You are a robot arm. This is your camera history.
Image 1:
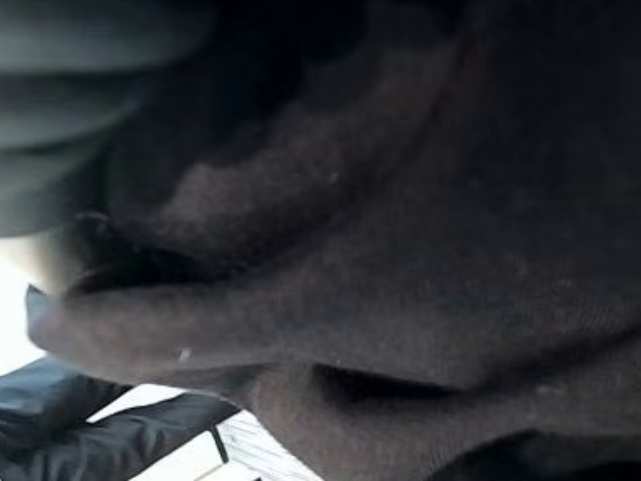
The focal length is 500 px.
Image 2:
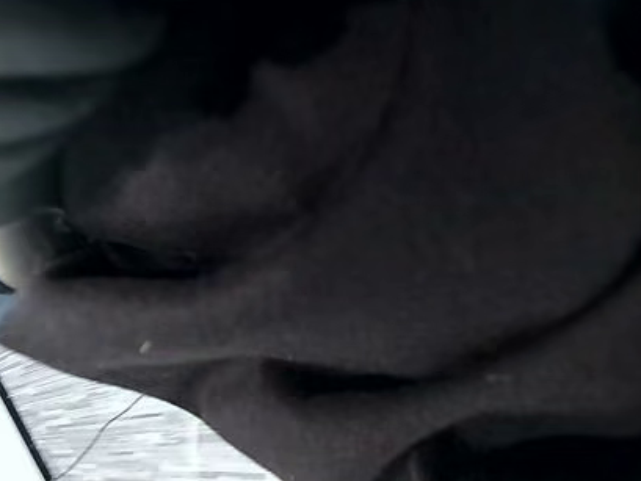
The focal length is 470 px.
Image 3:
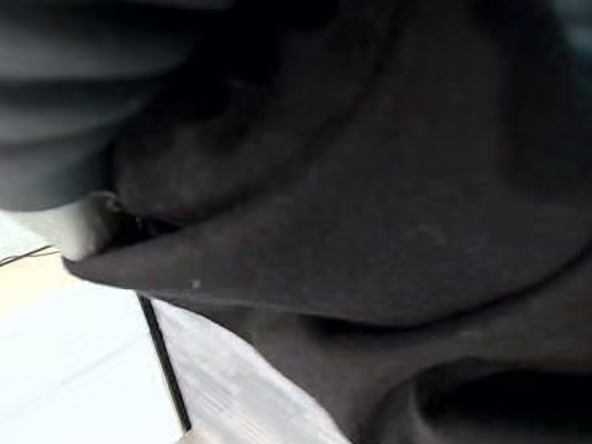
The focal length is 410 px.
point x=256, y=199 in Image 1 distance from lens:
2.5 inches
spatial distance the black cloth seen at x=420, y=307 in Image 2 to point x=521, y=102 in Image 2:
1.1 inches
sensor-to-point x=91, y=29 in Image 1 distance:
2.1 inches
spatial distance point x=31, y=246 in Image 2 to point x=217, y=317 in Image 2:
1.4 inches
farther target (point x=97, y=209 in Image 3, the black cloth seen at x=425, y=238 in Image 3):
point x=97, y=209 in Image 3
